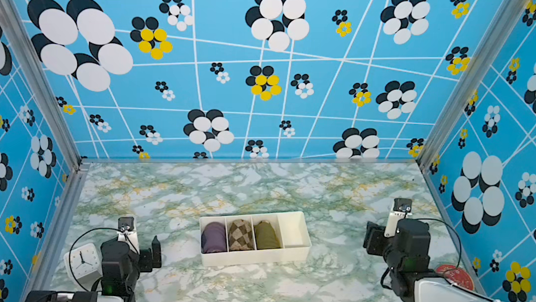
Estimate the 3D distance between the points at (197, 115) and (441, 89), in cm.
71.6
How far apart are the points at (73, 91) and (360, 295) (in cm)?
96.8
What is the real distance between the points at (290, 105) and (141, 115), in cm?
46.0
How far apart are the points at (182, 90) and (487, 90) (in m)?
0.829
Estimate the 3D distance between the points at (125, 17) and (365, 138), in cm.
81.0
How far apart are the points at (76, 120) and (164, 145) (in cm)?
28.3
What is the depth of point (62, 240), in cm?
104.9
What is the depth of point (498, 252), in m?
0.930
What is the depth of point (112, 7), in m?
0.891
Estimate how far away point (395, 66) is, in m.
0.995
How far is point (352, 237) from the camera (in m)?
1.038
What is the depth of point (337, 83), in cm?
104.0
